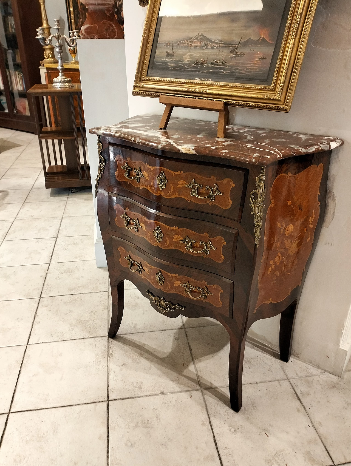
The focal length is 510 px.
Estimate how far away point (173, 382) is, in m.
1.806
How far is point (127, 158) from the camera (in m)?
1.568
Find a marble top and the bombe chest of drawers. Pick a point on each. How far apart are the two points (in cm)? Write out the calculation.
Marble top: pixel (215, 146), depth ≈ 138.6 cm
Bombe chest of drawers: pixel (211, 222), depth ≈ 146.6 cm
Difference across the image ≈ 20.5 cm
Depth difference = 146.6 - 138.6 = 8.0 cm
Straight-line distance = √(difference across the image² + depth difference²) = √(20.5² + 8.0²) = 22.0 cm
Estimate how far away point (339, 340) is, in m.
1.790
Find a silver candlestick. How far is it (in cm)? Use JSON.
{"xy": [59, 47], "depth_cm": 330.0}
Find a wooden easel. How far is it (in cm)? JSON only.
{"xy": [197, 105], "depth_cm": 151.0}
